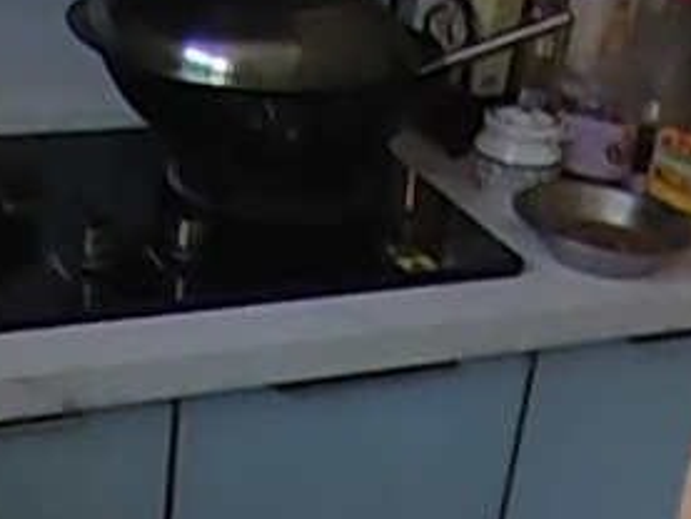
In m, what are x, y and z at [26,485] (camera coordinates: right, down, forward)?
(-0.286, 0.202, 1.246)

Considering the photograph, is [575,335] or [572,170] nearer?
[575,335]

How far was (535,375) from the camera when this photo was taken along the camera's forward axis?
4.804 ft

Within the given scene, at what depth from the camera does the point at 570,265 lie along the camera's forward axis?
4.856ft

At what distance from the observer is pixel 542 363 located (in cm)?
145.9

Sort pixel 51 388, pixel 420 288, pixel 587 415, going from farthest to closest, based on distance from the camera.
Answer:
pixel 587 415
pixel 420 288
pixel 51 388

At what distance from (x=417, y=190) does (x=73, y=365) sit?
0.81m

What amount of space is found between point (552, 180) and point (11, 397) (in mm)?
692

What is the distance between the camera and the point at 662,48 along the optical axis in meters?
1.76

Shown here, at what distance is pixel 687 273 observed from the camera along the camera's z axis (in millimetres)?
1525

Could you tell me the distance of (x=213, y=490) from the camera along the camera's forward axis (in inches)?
52.66

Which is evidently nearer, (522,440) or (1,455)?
(1,455)

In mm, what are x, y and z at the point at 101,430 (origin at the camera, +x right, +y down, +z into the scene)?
(-217, 152, 1242)

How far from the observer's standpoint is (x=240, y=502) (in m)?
1.37

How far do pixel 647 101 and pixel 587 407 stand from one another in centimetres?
40.6

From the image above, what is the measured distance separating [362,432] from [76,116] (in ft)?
1.98

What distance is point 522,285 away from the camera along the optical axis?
1.44 meters

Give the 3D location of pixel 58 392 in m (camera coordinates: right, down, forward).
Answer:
(-0.246, 0.114, 1.196)

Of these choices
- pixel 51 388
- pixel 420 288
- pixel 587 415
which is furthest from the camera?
pixel 587 415

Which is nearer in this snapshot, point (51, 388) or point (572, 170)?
point (51, 388)

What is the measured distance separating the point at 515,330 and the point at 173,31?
0.45 m

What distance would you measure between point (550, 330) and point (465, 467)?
17.7 cm

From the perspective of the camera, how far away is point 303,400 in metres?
1.32
